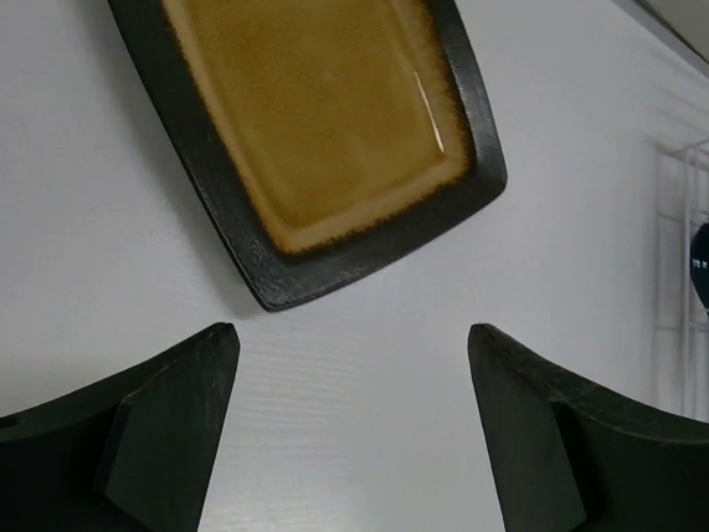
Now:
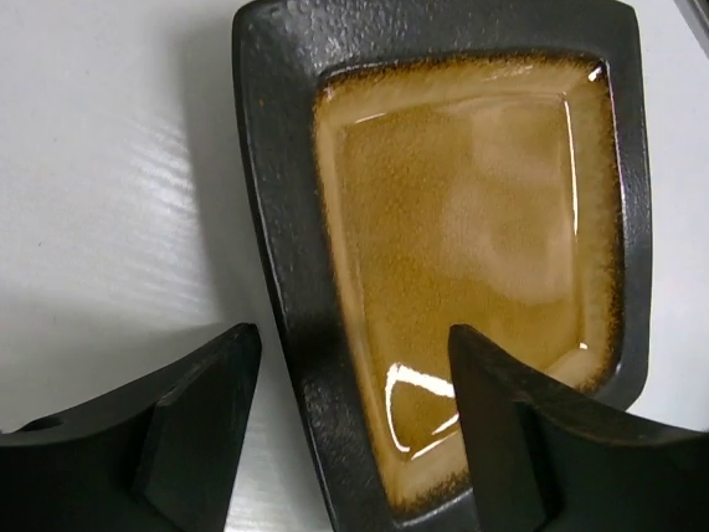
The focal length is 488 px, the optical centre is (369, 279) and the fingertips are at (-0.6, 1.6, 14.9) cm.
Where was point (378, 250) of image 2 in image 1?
[235, 80]
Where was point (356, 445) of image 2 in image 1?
[242, 215]
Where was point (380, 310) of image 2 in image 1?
[246, 121]
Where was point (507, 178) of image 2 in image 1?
[337, 31]
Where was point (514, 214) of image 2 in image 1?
[350, 57]
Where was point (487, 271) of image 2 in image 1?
[335, 99]
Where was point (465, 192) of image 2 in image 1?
[300, 41]
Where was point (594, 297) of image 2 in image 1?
[442, 119]
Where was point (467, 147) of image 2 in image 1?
[295, 8]
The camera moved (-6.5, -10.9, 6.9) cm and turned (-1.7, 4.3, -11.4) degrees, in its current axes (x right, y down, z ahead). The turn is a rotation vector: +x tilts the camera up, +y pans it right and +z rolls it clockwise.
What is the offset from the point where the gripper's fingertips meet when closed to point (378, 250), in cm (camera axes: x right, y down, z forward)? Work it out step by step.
In image 1: (235, 80)
Lens distortion: small
With the camera's turn undone = (235, 80) rotated by (1.7, -4.3, 11.4) degrees = (238, 31)
Parallax in y = 31 - 250 = -219 px
Pixels from centre = 31 - 279 = -248 px
Depth = (focal length · move down - pixels from centre · move ahead) / parallax = (488 · (-10.9) - (-248) · 6.9) / (-219) = (-5319.2 - (-1711.2)) / (-219) = -3608 / (-219) = 16.5 cm
Right of the camera = (x - centre x) · depth / focal length = (378 - 369) · 16.5 / 488 = 0.3 cm
Down from the camera = (y - centre y) · depth / focal length = (250 - 279) · 16.5 / 488 = -1.0 cm
From the fingertips = (right, down, depth) - fingertips = (0.3, -1.0, 16.5) - (-0.6, 1.6, 14.9) = (0.9, -2.6, 1.6) cm
Between the fingers? no
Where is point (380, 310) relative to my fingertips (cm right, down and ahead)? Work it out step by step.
In image 1: (246, 121)
Lens distortion: small
With the camera's turn undone = (246, 121) rotated by (1.7, -4.3, 11.4) degrees = (241, 76)
Parallax in y = 76 - 310 = -234 px
Pixels from centre = 76 - 279 = -203 px
Depth = (focal length · move down - pixels from centre · move ahead) / parallax = (488 · (-10.9) - (-203) · 6.9) / (-234) = (-5319.2 - (-1400.7)) / (-234) = -3918.5 / (-234) = 16.7 cm
Right of the camera = (x - centre x) · depth / focal length = (380 - 369) · 16.7 / 488 = 0.4 cm
Down from the camera = (y - centre y) · depth / focal length = (310 - 279) · 16.7 / 488 = 1.1 cm
From the fingertips = (right, down, depth) - fingertips = (0.4, 1.1, 16.7) - (-0.6, 1.6, 14.9) = (1.0, -0.5, 1.8) cm
Between the fingers? no
